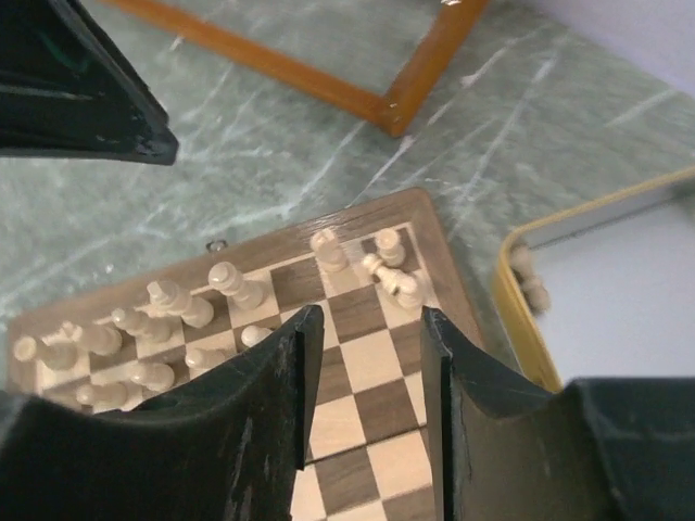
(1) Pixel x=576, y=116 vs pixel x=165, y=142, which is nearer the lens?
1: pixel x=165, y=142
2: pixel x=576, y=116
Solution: 1: pixel x=165, y=142
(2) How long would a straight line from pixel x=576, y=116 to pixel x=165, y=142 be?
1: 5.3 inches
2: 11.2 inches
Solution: 2: 11.2 inches
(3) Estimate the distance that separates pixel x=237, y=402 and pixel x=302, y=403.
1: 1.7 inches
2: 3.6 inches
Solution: 1: 1.7 inches
